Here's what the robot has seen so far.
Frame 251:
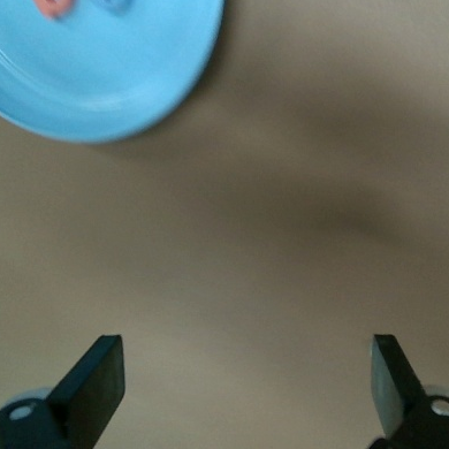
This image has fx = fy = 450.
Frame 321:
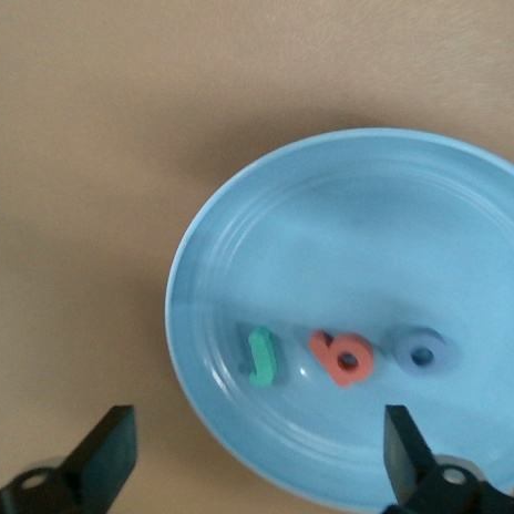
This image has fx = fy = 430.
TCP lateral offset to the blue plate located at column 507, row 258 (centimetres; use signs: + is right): +10.7
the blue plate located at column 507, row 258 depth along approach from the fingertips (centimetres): 2.8
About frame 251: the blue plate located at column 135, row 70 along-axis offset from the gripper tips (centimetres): 11.5
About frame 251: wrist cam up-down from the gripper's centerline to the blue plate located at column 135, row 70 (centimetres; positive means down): -11.7
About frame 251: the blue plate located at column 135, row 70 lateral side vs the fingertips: left
